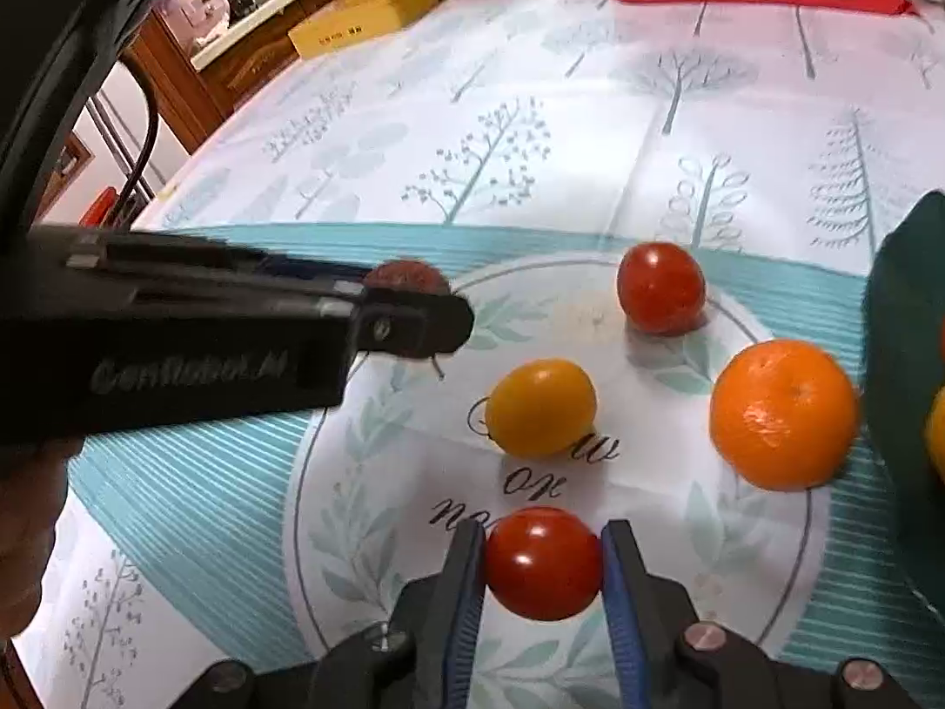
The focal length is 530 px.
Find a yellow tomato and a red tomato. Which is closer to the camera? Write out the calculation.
Yellow tomato: at (541, 408), depth ≈ 16.2 cm
Red tomato: at (541, 553), depth ≈ 10.8 cm
Depths: 10.8 < 16.2
Answer: red tomato
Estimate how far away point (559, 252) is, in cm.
23.1
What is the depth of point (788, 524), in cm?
14.9
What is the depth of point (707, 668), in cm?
6.9
